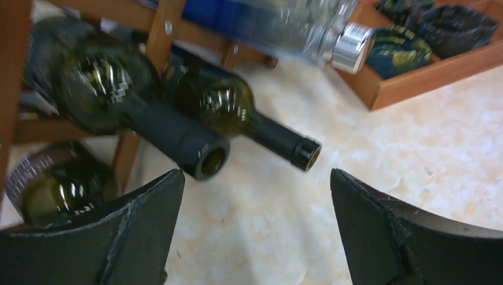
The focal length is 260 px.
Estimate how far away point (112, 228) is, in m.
0.08
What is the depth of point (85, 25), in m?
0.20
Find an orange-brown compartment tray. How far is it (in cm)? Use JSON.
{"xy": [379, 92], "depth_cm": 31.6}
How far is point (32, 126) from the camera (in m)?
0.19
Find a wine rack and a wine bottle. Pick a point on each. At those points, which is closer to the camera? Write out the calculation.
Wine rack: pixel (161, 22), depth ≈ 22.0 cm
Wine bottle: pixel (91, 72), depth ≈ 17.3 cm
Compare the depths: 17.3 < 22.0
Closer: wine bottle
